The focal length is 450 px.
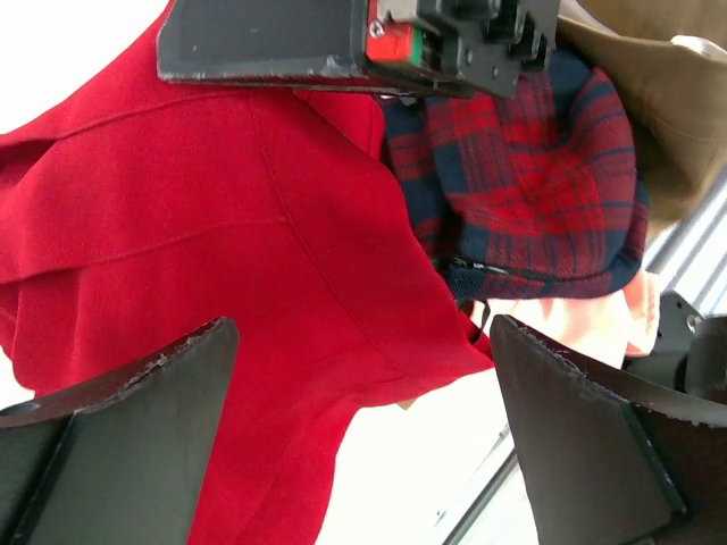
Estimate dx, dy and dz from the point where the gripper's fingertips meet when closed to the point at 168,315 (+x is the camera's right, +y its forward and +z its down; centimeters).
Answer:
(-7.5, 2.3, -0.2)

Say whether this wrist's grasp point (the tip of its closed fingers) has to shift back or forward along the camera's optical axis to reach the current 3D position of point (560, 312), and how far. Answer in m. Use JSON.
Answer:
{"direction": "forward", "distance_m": 0.109}

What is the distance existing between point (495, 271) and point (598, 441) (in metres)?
0.14

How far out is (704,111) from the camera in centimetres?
22.5

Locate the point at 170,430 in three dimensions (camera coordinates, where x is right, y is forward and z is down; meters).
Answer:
(-0.045, 0.101, 0.036)

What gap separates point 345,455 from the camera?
0.33 metres

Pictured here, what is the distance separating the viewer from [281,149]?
15.2 centimetres

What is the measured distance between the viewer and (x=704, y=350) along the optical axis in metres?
0.29

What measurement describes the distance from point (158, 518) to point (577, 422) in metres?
0.09

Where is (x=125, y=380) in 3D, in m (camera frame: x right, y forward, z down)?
(-0.050, 0.092, 0.022)

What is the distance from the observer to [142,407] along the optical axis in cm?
8.8

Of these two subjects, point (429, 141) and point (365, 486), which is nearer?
point (429, 141)

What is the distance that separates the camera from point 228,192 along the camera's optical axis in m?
0.16

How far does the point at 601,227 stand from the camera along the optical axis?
21.5 centimetres

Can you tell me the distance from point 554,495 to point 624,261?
16.7 cm

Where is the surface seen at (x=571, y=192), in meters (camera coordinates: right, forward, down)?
(0.107, 0.228, -0.043)

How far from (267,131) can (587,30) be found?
0.690ft

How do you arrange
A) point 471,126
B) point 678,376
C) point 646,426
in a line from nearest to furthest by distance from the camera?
1. point 646,426
2. point 471,126
3. point 678,376

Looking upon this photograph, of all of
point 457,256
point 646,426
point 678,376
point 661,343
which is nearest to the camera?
point 646,426

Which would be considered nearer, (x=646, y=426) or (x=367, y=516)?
(x=646, y=426)

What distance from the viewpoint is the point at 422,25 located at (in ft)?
0.28

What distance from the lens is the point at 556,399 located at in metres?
0.10

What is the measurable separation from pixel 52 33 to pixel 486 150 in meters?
0.38

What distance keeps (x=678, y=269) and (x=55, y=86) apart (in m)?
0.59

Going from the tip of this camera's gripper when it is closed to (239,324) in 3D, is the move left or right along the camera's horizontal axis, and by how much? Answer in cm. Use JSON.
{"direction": "left", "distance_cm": 5.0}

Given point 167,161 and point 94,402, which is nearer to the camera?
point 94,402

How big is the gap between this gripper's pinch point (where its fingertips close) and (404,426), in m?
0.22
